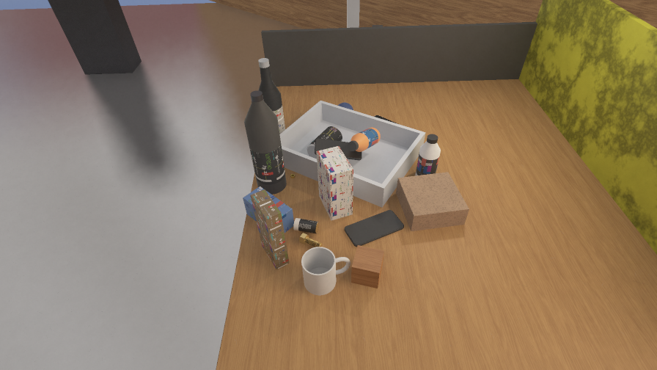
<question>Need depth of the mug @ column 320, row 265 from the camera. (Unit: cm) No need to be exact.</question>
<answer>About 93 cm.</answer>
<question>Need depth of the box @ column 270, row 228 from the camera. (Unit: cm) No need to be exact.</question>
<answer>About 84 cm.</answer>
<question>Need depth of the phone @ column 373, row 227 from the camera. (Unit: cm) No need to be exact.</question>
<answer>About 102 cm.</answer>
